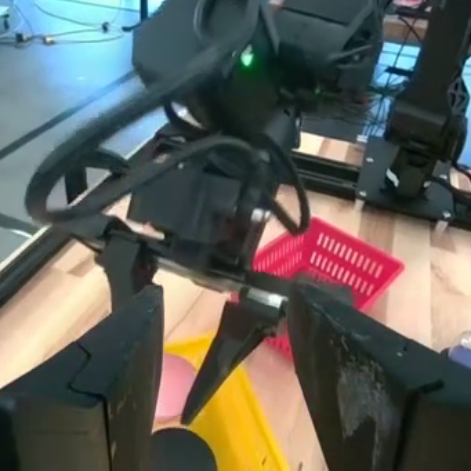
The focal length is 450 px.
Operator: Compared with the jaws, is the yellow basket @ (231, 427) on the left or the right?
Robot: right
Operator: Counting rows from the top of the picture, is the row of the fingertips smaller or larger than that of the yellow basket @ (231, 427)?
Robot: smaller
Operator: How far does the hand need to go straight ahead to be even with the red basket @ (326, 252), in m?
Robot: 0.36 m
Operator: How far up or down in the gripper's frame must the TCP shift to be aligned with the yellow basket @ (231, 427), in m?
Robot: down by 0.21 m
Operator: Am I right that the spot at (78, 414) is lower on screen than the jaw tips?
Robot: yes
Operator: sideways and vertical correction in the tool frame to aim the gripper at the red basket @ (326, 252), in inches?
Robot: right by 6 in, down by 6 in
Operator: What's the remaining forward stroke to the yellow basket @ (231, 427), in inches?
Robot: 7 in
